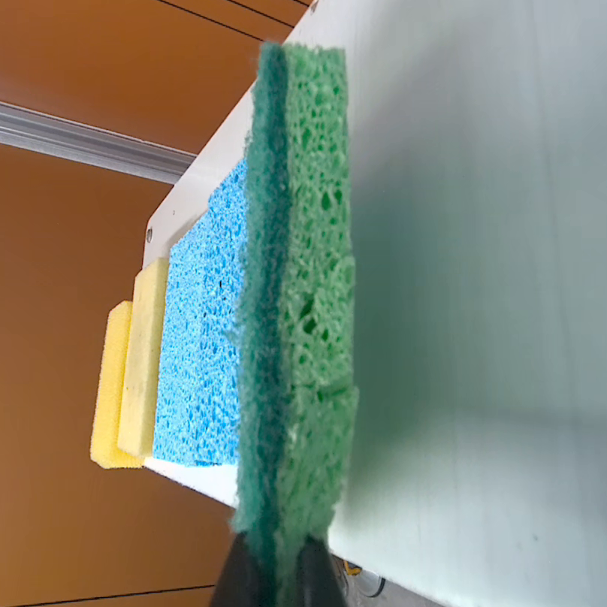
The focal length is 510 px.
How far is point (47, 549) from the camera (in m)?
0.707
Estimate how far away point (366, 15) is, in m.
0.179
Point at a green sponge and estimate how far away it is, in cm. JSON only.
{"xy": [296, 306], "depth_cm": 9.0}
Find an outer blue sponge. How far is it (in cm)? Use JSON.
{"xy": [196, 419], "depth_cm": 23.3}
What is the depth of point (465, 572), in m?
0.108
